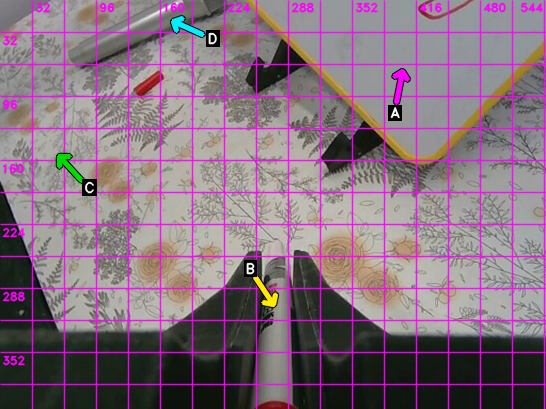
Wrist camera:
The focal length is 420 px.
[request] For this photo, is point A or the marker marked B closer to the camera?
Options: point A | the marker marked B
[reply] the marker marked B
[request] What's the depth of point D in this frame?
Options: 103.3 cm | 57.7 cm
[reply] 57.7 cm
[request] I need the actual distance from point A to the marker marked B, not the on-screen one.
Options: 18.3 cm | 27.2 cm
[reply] 27.2 cm
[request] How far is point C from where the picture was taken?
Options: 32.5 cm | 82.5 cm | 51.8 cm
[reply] 51.8 cm
